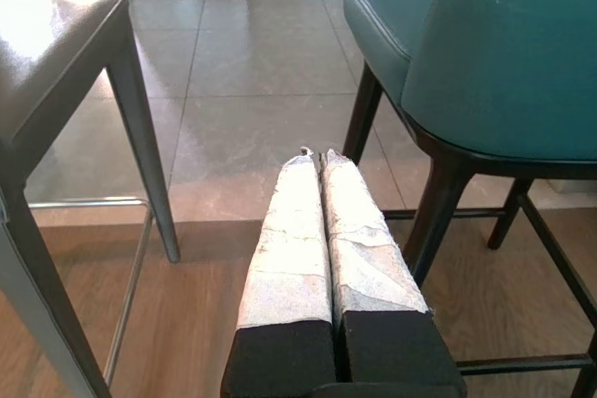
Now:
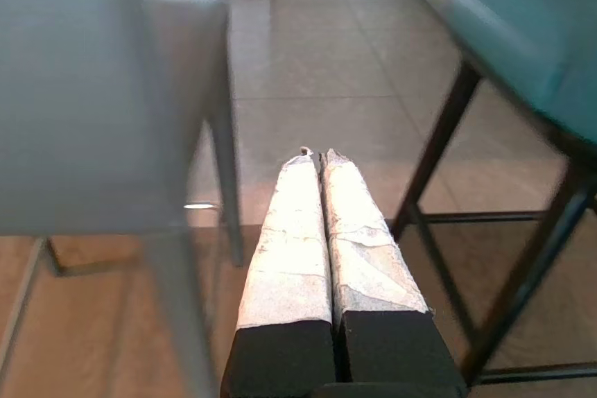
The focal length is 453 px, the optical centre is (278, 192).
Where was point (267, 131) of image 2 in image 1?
[223, 128]
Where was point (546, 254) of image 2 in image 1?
[423, 249]
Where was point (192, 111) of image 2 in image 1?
[32, 106]
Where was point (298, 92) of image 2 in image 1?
[260, 90]
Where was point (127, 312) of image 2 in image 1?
hidden
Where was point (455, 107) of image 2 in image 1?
[366, 103]
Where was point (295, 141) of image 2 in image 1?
[252, 138]
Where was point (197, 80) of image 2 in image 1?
[52, 76]
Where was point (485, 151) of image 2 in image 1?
hidden
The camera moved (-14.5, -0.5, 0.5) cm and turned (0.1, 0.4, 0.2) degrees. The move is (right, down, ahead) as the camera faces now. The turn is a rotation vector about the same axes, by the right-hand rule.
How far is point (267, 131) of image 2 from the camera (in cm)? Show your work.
Match in image 1: (223, 128)
Lens distortion: small
With the camera's turn undone = (223, 128) rotated by (-0.1, -0.4, -0.2) degrees = (220, 129)
Parallax in x = 220 - 267 = -47 px
Pixels from centre = 220 - 278 = -58 px
Depth = (focal length * move right - pixels from centre * move ahead) / parallax = (453 * (-14.5) - (-58) * 0.5) / (-47) = (-6568.5 - (-29)) / (-47) = -6539.5 / (-47) = 139.1 cm
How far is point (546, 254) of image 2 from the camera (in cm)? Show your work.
Match in image 1: (423, 249)
Lens distortion: small
With the camera's turn undone = (423, 249) rotated by (-0.1, -0.4, -0.2) degrees = (420, 249)
Parallax in x = 420 - 546 = -126 px
Pixels from centre = 420 - 278 = 142 px
Depth = (focal length * move right - pixels from centre * move ahead) / parallax = (453 * (-14.5) - 142 * 0.5) / (-126) = (-6568.5 - 71) / (-126) = -6639.5 / (-126) = 52.7 cm
